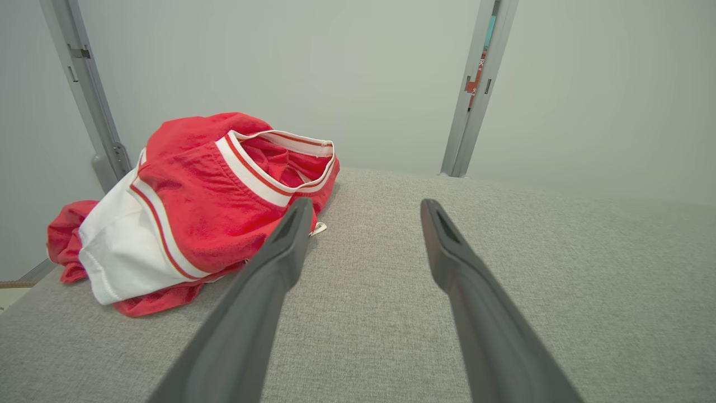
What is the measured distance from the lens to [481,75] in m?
0.658

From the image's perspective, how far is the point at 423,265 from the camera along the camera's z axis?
0.887 feet

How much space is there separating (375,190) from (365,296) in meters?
0.184

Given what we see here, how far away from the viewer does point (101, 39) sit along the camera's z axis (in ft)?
2.162

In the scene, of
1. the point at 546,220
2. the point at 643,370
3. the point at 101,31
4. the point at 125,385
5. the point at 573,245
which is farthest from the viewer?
the point at 101,31

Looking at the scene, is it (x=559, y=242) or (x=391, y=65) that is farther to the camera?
(x=391, y=65)

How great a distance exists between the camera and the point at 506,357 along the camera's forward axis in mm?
54

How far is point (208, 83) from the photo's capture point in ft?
2.305

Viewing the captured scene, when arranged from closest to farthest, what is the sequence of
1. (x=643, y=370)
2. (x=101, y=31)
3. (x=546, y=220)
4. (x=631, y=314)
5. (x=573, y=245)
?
1. (x=643, y=370)
2. (x=631, y=314)
3. (x=573, y=245)
4. (x=546, y=220)
5. (x=101, y=31)

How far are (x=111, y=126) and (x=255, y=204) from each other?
2.832 ft

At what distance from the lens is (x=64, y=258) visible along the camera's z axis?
0.782 ft

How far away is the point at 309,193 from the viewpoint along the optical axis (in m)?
0.296

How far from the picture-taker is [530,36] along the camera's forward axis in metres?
0.607

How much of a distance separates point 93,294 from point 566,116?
936mm

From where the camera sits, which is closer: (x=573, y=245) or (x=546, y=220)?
(x=573, y=245)

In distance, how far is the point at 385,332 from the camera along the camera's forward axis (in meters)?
0.211

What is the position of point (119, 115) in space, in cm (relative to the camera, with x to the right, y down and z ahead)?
(-68.5, -22.2, 75.9)

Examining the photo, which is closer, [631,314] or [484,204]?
[631,314]

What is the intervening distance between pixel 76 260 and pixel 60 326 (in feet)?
0.198

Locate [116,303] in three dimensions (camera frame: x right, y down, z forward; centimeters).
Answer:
(-19.8, 9.0, 21.4)

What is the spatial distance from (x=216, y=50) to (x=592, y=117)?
3.158ft

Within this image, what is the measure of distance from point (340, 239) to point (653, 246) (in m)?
0.394

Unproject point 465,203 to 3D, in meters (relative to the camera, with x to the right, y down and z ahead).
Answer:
(0.150, 0.015, 0.380)
